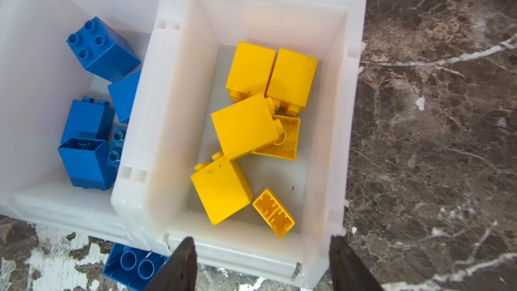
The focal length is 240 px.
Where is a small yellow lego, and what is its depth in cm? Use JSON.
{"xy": [269, 206], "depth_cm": 18.4}
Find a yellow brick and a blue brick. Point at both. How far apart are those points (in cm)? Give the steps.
Yellow brick: pixel (290, 83), depth: about 18.6 cm
Blue brick: pixel (83, 153), depth: about 18.7 cm
Offset in the image plane: about 17.0 cm
Depth offset = 18.7 - 18.6 = 0.1 cm
Straight-line distance = sqrt(offset in the image plane^2 + depth offset^2) = sqrt(17.0^2 + 0.1^2) = 17.0 cm
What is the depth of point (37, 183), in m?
0.196
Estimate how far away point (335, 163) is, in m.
0.133
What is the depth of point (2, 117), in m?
0.164
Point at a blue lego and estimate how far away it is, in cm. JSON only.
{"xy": [104, 53], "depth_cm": 19.4}
